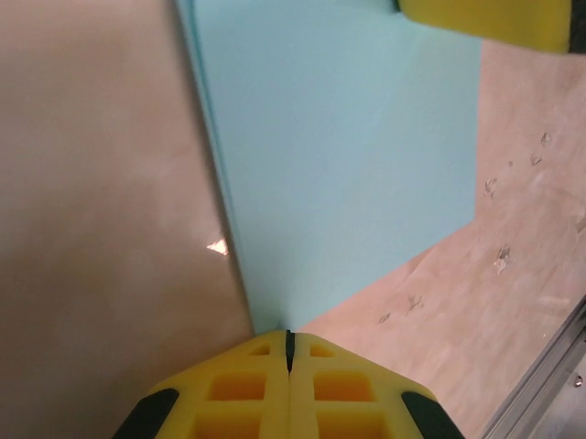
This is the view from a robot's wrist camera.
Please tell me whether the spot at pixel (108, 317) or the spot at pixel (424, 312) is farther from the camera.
the spot at pixel (424, 312)

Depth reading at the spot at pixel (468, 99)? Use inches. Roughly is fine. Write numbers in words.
five inches

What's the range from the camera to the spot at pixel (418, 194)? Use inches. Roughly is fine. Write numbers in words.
four inches

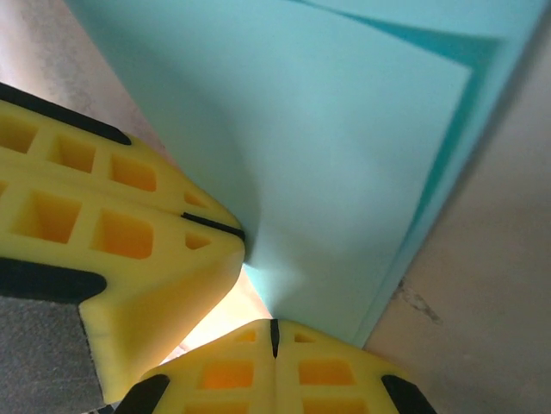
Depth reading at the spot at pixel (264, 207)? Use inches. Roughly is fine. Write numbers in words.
three inches

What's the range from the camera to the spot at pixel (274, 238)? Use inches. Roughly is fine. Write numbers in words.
three inches

